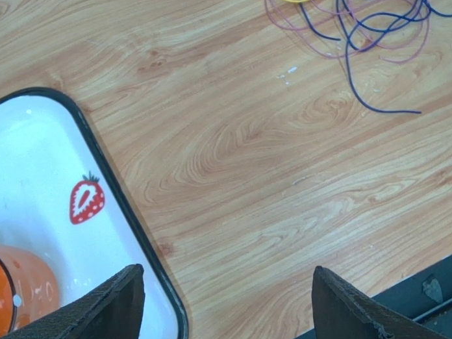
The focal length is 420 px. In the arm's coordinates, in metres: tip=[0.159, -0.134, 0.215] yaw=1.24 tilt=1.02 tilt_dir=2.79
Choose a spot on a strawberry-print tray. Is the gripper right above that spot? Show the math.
Strawberry-print tray: at (12, 165)
Where the gripper would land: (221, 281)
Error right in the picture ≈ -0.180 m
Error up in the picture ≈ 0.097 m
Picture right, in the arm's axes = (cos(yaw), sin(yaw)) = (cos(1.24), sin(1.24)) = (0.325, 0.946)
Picture up, in the arm's axes = (-sin(yaw), cos(yaw)) = (-0.946, 0.325)
Move = error right × picture right + error up × picture up = -0.180 × (0.325, 0.946) + 0.097 × (-0.946, 0.325) = (-0.150, -0.139) m
New position = tip + move = (0.159, -0.134) + (-0.150, -0.139) = (0.009, -0.273) m
Distance to move = √((-0.150)² + (-0.139)²) = 0.205 m
Lined up (within 0.02 m)? 0.205 ≥ 0.02, so no
